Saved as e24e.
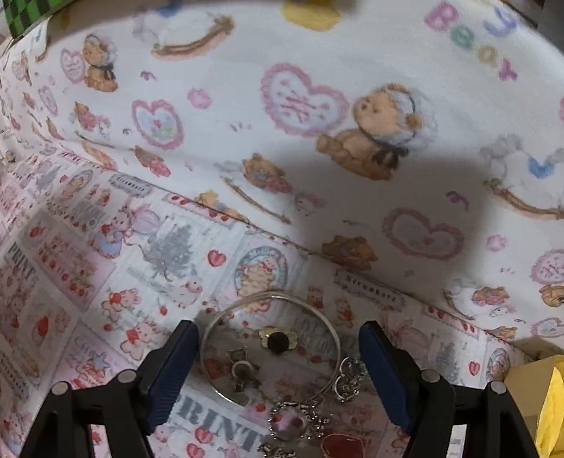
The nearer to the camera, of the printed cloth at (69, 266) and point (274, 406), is point (274, 406).
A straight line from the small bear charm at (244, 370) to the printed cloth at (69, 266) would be thirteen centimetres long.
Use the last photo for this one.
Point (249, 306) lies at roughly twelve centimetres from the camera.
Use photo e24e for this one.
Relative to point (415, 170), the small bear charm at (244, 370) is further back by three centimetres.
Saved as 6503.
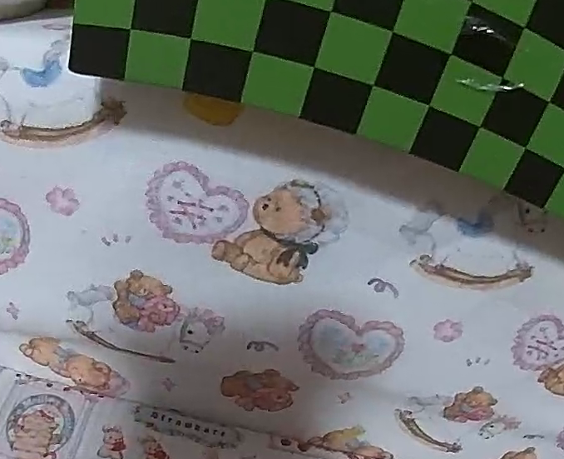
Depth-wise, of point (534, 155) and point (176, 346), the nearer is point (534, 155).
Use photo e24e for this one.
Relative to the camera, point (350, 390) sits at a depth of ten centimetres.
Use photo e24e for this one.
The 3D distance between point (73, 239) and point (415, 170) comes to nineteen centimetres.
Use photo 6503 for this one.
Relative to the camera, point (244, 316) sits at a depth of seventeen centimetres.
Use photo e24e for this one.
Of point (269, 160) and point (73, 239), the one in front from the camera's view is point (269, 160).
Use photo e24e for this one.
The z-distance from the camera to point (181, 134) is eleven centimetres.
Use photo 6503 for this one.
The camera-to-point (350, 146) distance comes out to fourteen centimetres.
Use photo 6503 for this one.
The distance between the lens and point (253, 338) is seventeen centimetres.
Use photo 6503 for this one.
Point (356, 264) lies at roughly sixteen centimetres from the camera.
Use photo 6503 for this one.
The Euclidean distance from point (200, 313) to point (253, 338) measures two centimetres.
